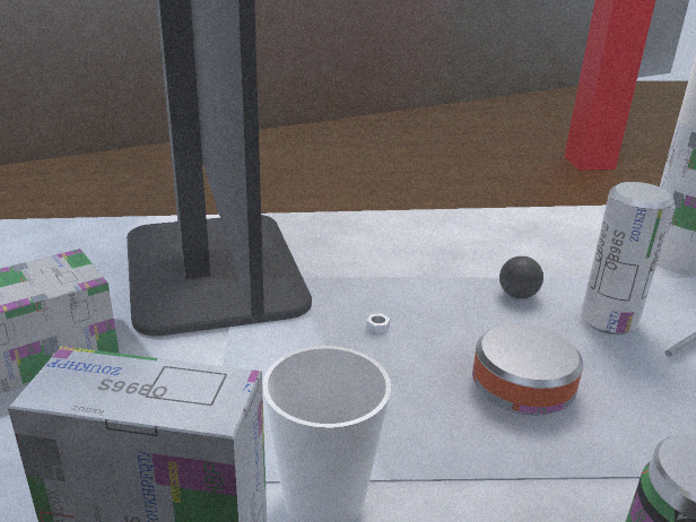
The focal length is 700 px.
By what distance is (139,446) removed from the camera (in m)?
0.285

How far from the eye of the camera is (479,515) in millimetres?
465

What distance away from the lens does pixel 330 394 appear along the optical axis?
46.8cm

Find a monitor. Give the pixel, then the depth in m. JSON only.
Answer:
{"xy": [226, 149], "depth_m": 0.466}

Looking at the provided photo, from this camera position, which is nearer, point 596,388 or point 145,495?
point 145,495

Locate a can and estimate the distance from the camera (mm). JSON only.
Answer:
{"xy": [527, 368], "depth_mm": 548}

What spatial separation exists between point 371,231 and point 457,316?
200 millimetres

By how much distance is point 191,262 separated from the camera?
0.693 metres

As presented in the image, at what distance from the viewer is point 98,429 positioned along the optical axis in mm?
284

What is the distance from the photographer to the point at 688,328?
0.670 metres

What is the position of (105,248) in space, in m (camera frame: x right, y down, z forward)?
(-0.269, -0.014, 0.776)

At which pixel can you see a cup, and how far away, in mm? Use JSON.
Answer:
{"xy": [325, 452], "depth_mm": 402}

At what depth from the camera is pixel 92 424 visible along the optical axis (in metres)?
0.283

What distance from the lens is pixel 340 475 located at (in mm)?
416

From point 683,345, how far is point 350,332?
296 millimetres

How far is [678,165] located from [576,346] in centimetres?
24.2

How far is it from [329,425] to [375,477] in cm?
11.8

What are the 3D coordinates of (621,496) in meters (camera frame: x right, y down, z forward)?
(0.189, 0.163, 0.484)
